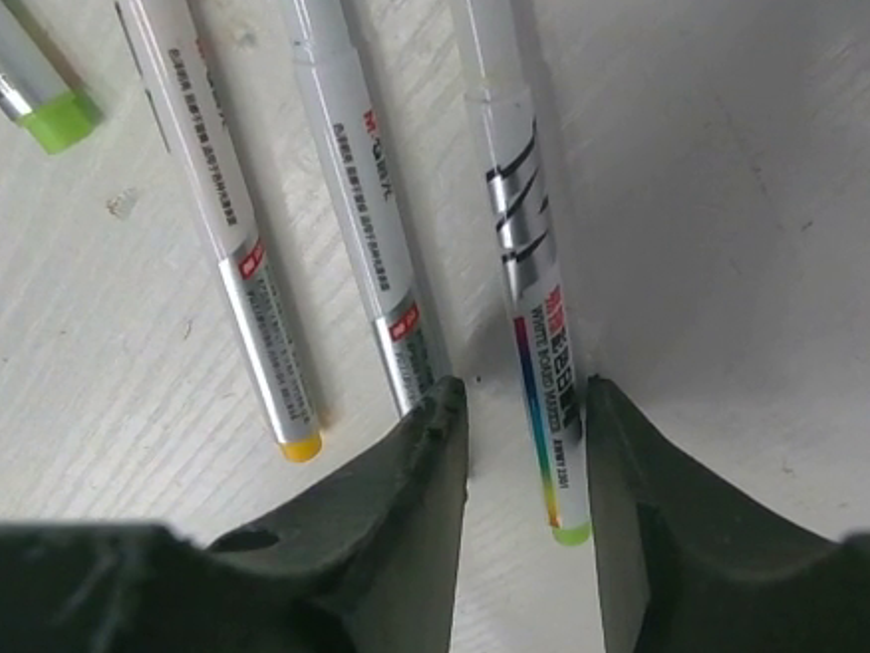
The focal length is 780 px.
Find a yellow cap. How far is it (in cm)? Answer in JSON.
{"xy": [300, 453], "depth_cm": 16.8}
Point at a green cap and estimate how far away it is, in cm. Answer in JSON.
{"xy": [66, 118], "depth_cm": 13.1}
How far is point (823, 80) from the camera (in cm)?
10.7
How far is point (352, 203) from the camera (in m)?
0.127
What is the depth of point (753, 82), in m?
0.109
